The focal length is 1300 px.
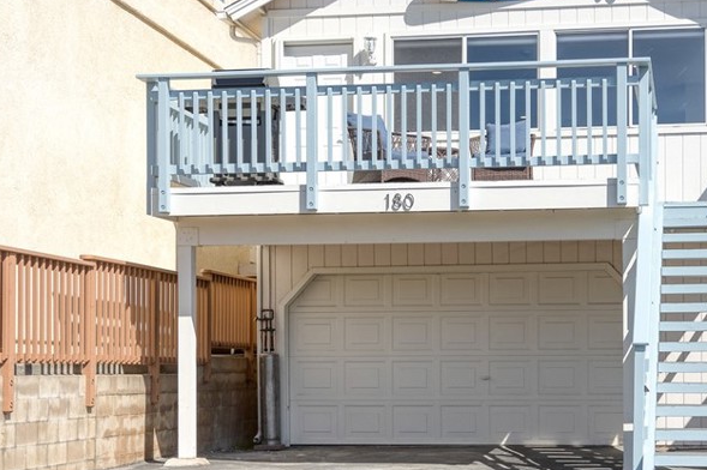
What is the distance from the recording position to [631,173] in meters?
11.5

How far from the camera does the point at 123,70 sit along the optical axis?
15.9 metres

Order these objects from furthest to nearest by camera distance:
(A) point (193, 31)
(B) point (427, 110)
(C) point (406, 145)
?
(A) point (193, 31) → (B) point (427, 110) → (C) point (406, 145)

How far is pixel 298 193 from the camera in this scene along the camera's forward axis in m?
11.9

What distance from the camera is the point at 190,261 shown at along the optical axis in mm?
12558

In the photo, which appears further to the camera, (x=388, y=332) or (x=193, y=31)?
(x=193, y=31)

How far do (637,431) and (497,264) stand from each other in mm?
4758

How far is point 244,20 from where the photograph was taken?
15068 millimetres

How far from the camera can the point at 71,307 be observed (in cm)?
1158

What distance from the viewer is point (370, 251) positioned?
14.9 meters

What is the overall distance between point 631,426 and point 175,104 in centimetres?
521

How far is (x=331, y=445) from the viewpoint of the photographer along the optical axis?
48.6 ft

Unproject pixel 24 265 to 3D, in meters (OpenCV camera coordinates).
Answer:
(-2.70, 0.25, 10.87)

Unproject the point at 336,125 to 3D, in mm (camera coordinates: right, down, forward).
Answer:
(-185, -1216, 14335)

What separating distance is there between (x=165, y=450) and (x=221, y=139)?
3.28 meters

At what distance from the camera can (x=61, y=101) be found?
14245 millimetres

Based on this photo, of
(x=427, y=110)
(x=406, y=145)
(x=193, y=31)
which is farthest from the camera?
(x=193, y=31)

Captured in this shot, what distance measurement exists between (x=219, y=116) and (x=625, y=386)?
16.5 feet

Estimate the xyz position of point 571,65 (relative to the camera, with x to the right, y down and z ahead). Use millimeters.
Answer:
(1915, -1490, 11237)

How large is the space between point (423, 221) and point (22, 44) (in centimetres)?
459

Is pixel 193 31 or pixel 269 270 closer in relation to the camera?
pixel 269 270

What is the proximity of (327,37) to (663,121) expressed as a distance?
393cm

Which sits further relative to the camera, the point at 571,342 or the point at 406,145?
the point at 571,342
